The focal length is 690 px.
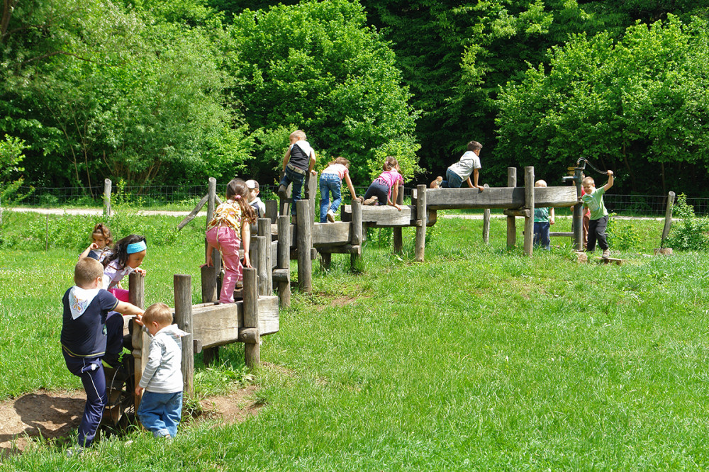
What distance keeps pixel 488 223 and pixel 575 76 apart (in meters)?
16.0

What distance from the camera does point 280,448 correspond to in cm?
507

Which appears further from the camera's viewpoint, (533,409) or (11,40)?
(11,40)

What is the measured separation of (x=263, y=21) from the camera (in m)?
34.4

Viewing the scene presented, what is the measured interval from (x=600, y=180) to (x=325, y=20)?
1592cm

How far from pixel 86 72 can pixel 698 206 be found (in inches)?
975

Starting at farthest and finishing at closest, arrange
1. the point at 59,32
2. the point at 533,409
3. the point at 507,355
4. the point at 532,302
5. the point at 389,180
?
the point at 59,32
the point at 389,180
the point at 532,302
the point at 507,355
the point at 533,409

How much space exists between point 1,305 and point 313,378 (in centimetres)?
527

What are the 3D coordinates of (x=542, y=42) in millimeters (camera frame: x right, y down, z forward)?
(9729, -10023, 35938)

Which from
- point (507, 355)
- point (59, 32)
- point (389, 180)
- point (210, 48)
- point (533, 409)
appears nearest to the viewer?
point (533, 409)

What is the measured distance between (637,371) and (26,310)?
760 centimetres

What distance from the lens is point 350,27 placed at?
3369cm

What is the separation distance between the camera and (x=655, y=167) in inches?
1234

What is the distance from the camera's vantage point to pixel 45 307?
9641 millimetres

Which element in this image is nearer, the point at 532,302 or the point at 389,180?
the point at 532,302

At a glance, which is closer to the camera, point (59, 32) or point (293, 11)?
point (59, 32)

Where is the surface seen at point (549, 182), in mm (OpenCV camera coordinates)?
(9887, -2709, 35062)

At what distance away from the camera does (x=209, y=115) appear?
30438 millimetres

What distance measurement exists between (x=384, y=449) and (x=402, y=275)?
19.4ft

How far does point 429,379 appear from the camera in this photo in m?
6.63

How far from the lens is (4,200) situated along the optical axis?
24.5 m

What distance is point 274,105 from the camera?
34.2 metres

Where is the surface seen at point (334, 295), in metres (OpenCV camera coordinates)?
(-0.30, 0.88, 10.23)
